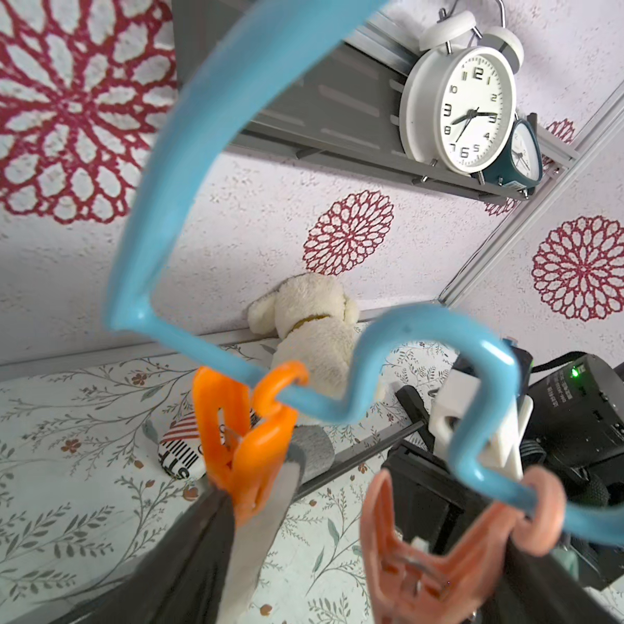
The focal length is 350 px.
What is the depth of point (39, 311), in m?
0.377
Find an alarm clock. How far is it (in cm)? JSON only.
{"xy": [457, 100], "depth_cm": 33.8}
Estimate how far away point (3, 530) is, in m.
0.297
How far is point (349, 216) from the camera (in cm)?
55.3
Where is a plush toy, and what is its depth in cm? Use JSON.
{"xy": [308, 310], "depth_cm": 54.2}
